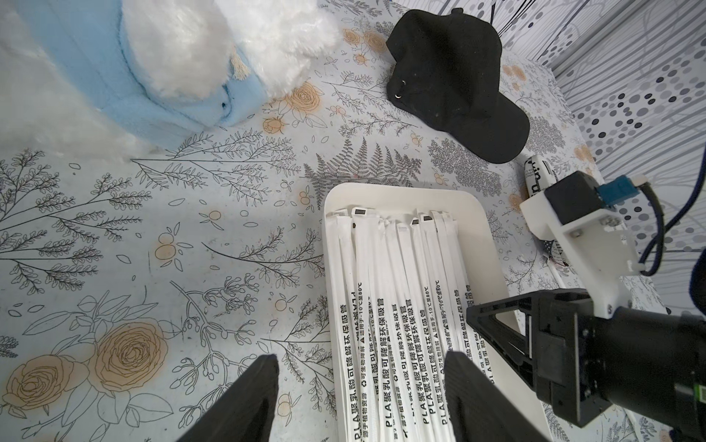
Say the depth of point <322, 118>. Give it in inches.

11.2 in.

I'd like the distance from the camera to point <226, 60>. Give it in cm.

13.0 cm.

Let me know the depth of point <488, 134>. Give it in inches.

14.5 in.

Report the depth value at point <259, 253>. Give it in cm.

21.2 cm.

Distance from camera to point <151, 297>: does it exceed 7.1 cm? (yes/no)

Yes.

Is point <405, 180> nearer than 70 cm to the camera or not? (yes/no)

Yes.

